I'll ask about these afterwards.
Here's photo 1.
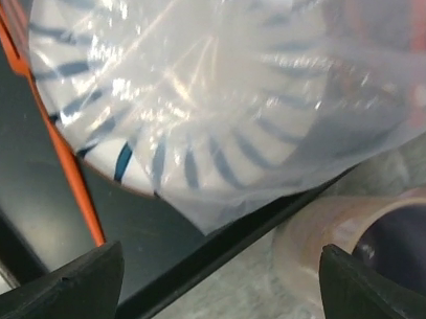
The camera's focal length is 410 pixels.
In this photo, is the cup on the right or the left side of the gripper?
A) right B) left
A
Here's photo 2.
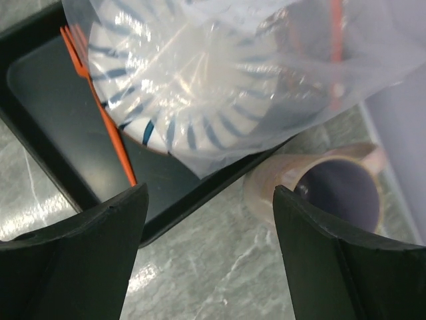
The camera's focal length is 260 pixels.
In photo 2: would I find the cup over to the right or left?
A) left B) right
B
